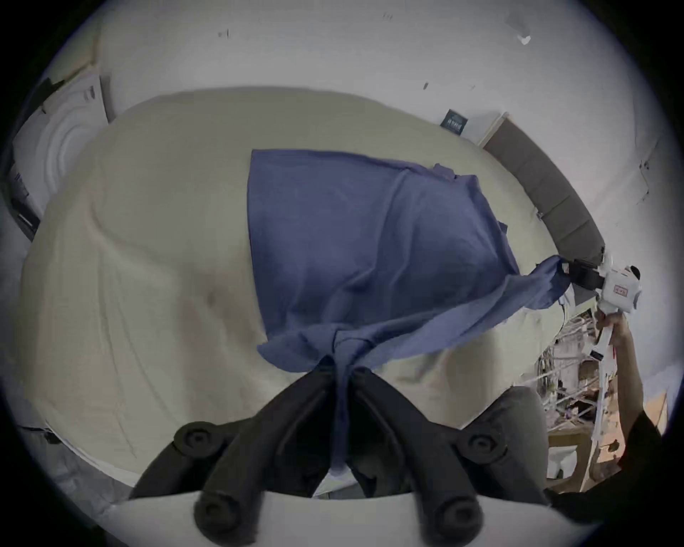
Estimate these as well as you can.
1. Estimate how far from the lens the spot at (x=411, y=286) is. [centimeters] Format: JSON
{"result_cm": 27.4}
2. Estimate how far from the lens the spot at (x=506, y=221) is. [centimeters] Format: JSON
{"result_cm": 52.3}
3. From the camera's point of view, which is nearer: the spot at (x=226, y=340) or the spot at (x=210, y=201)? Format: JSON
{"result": "spot at (x=226, y=340)"}
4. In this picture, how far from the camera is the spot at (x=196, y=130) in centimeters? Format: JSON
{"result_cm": 31.1}
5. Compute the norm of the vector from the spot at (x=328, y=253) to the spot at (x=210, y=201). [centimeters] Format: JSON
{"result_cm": 19.5}
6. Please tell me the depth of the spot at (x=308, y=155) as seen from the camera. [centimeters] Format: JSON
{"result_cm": 34.5}
